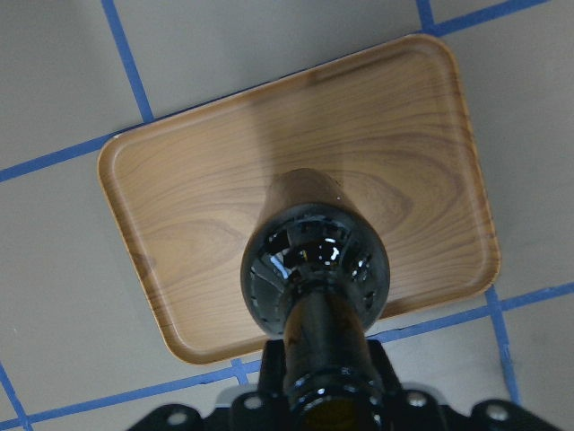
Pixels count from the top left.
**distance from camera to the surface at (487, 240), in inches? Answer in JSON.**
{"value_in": 14.0}

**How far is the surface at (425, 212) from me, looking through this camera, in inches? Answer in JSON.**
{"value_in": 14.0}

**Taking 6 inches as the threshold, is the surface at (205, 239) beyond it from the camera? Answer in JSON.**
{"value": true}

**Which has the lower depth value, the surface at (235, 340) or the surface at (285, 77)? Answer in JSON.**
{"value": "surface at (285, 77)"}

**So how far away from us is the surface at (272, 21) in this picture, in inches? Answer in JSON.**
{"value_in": 13.2}

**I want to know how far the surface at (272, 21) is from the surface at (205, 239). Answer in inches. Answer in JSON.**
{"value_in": 7.6}

